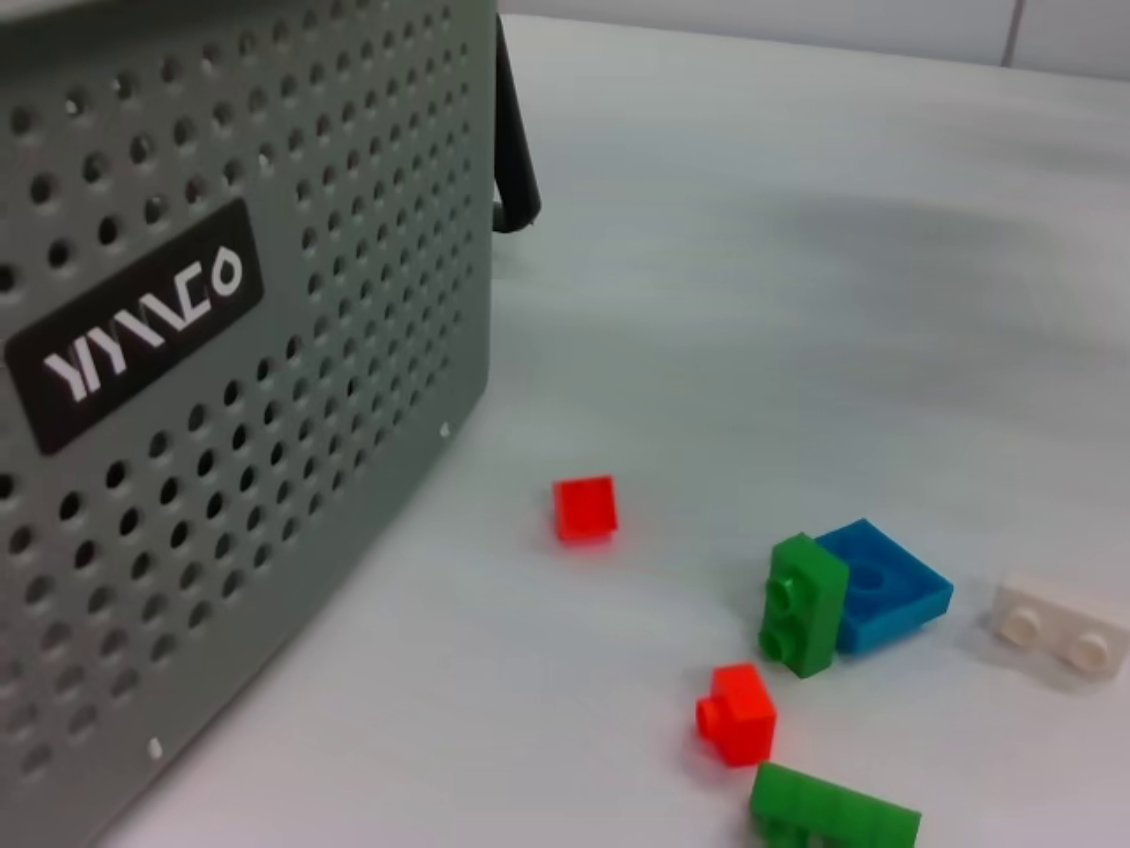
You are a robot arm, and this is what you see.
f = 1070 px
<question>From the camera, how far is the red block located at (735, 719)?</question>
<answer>229 millimetres</answer>
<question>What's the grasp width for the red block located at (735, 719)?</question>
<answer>18 millimetres</answer>
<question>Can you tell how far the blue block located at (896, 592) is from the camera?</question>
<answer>268 millimetres</answer>
